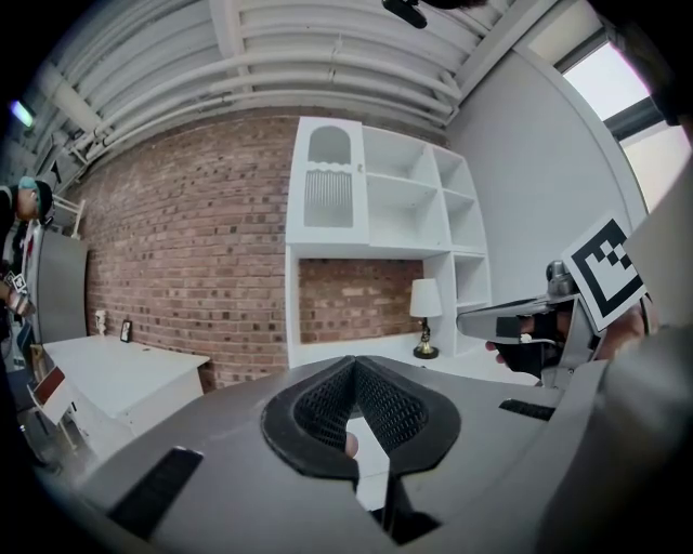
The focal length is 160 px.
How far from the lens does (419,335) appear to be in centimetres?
86.1

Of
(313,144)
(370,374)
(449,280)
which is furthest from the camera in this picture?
(449,280)

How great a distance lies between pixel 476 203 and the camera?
769 millimetres

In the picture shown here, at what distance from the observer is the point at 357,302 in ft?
2.893

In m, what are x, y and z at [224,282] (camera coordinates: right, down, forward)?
(-0.677, 0.038, 0.744)

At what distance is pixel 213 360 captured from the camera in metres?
0.687

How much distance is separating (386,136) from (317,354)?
3.826 ft

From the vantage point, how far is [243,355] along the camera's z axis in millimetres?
731

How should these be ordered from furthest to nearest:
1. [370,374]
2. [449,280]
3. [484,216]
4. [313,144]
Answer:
[484,216], [449,280], [313,144], [370,374]

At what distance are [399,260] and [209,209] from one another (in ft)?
3.851

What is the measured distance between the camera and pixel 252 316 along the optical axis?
2.505 ft

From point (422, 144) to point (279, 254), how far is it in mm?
1003

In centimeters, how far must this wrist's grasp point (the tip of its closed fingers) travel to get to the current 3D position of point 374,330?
82.6

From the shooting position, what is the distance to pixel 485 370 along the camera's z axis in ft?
1.564

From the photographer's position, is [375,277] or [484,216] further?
[484,216]

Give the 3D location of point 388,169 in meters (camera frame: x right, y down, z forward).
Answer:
(0.227, -0.671, 0.911)

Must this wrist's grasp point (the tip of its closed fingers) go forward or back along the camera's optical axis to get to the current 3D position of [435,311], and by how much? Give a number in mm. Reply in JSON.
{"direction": "forward", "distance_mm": 570}

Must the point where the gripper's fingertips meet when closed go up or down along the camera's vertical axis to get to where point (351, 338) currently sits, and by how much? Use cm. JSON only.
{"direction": "down", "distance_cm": 28.6}

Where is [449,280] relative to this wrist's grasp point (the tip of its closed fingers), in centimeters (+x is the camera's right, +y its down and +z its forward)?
(44.6, -3.1, 58.5)

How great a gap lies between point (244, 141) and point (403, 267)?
53.81 inches

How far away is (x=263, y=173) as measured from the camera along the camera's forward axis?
826 millimetres

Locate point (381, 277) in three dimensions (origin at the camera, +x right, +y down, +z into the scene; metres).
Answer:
(0.169, 0.009, 0.922)

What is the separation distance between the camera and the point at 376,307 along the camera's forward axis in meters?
0.901

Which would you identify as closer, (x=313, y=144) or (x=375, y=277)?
(x=313, y=144)

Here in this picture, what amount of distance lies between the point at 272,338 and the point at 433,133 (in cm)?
208.9

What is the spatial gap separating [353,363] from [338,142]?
81.7 cm
